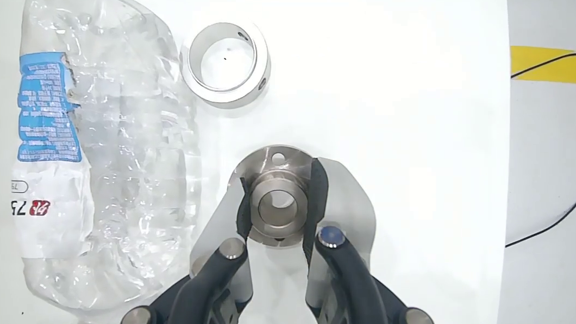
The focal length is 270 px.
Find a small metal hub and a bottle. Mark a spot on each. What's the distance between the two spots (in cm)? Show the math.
Small metal hub: pixel (276, 174), depth ≈ 12.6 cm
Bottle: pixel (107, 174), depth ≈ 12.1 cm
Difference across the image ≈ 7.9 cm
Depth difference = 12.6 - 12.1 = 0.5 cm
Straight-line distance = √(difference across the image² + depth difference²) = √(7.9² + 0.5²) = 7.9 cm
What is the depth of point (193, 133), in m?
0.153
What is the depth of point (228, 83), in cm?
15.4
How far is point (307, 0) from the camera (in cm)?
15.2
